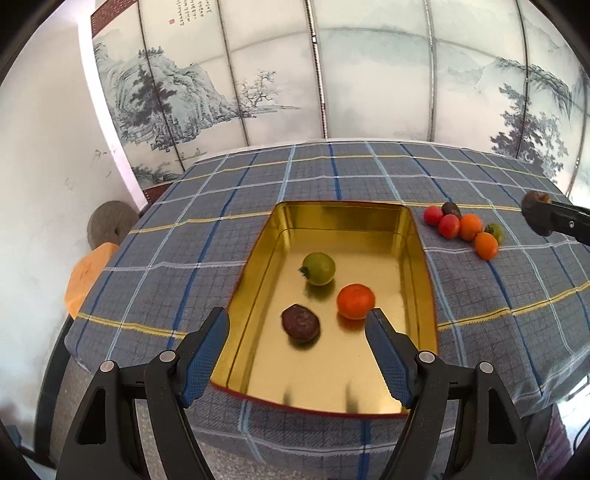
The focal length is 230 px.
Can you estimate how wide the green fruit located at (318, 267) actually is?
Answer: 3.6 cm
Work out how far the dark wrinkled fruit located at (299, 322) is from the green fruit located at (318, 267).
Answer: 6.3 cm
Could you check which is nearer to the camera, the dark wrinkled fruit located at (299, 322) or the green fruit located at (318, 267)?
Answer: The dark wrinkled fruit
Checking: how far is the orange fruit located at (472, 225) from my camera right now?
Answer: 24.4 cm
